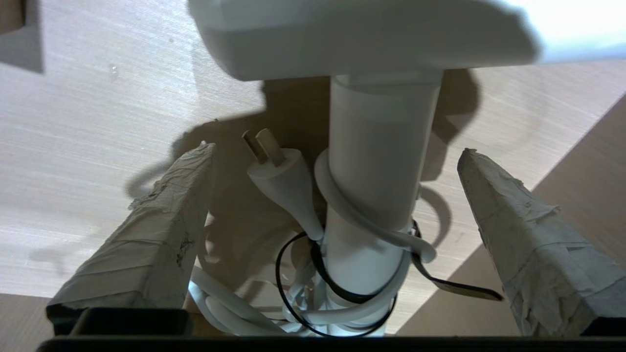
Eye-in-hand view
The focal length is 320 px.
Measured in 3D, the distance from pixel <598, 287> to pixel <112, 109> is 16.6 centimetres.
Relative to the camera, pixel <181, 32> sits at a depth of 11.5 centimetres.
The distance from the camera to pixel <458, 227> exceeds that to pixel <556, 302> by 12.5 centimetres.
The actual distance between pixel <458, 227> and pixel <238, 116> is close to 15.0 centimetres.
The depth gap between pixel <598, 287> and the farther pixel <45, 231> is 9.0 centimetres.
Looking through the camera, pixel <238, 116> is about 13.7 centimetres away.
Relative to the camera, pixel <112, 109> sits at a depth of 12.8 centimetres.
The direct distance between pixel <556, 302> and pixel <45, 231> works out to 21.2 centimetres.
